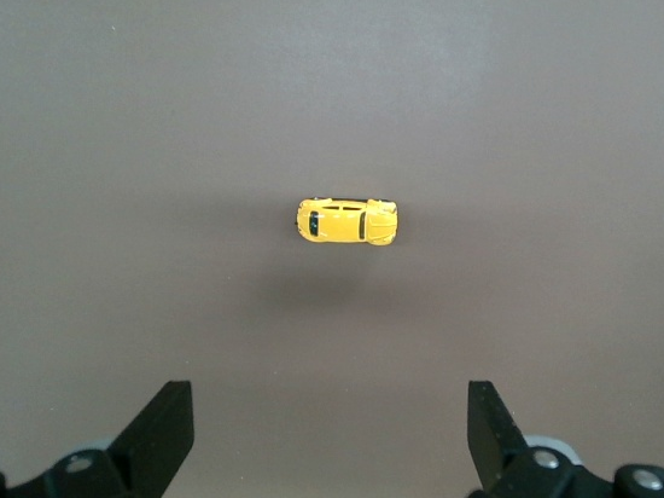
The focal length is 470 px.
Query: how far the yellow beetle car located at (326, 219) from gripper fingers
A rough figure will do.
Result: around 30 centimeters
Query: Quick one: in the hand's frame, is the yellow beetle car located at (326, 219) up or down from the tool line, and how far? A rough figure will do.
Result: 3 centimeters up
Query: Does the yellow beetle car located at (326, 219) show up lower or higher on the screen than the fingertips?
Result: higher
